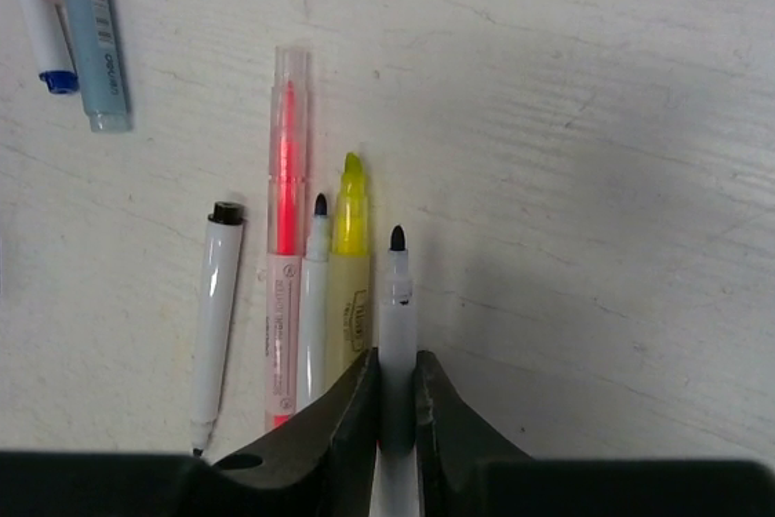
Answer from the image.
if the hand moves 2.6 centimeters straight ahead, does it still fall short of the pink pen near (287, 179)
Yes.
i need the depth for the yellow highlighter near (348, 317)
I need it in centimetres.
14.9
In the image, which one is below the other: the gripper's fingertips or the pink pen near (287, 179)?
The gripper's fingertips.
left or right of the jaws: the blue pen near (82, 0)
left
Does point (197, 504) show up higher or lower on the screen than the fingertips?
Lower.
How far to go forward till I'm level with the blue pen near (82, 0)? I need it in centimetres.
8.2
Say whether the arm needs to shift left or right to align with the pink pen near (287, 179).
left
